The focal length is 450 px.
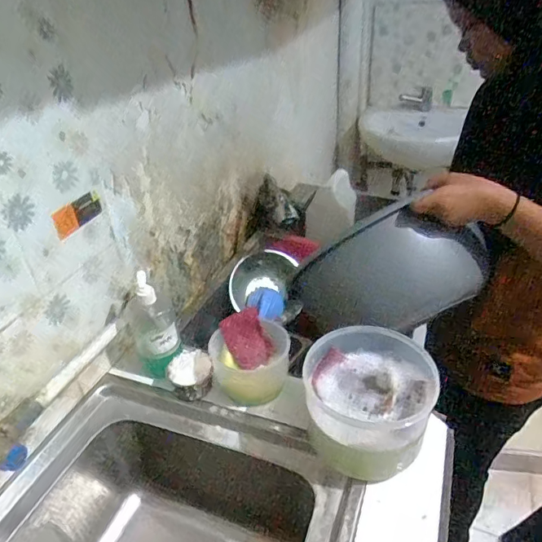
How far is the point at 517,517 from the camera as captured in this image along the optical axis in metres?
1.468

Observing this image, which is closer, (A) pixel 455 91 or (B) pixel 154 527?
(B) pixel 154 527

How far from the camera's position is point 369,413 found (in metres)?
0.586

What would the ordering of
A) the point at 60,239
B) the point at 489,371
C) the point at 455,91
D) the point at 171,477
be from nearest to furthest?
the point at 60,239
the point at 171,477
the point at 489,371
the point at 455,91

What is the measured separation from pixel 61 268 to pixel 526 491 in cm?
164.7

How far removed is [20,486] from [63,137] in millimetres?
485

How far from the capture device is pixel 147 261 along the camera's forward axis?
2.961 ft

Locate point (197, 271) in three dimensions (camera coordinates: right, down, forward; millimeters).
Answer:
(-178, 0, 1102)

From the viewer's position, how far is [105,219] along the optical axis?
729 mm

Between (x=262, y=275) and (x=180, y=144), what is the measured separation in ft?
1.467

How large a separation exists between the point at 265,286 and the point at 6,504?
0.802 meters

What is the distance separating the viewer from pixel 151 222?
896 millimetres

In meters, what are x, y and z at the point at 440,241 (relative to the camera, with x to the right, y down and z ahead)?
(0.265, -0.046, 0.712)

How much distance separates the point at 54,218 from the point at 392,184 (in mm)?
2053

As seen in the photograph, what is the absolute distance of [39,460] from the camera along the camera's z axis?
656 mm

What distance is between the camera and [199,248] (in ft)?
3.606

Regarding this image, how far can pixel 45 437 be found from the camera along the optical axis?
676mm

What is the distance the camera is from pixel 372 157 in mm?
2321

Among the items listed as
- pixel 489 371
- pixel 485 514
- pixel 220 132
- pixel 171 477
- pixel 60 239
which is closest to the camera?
pixel 60 239

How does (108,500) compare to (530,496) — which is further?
(530,496)

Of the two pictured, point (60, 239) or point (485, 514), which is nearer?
point (60, 239)

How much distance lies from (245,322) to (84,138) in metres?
0.372

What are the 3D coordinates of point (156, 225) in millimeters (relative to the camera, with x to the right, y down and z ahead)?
(-231, -92, 914)
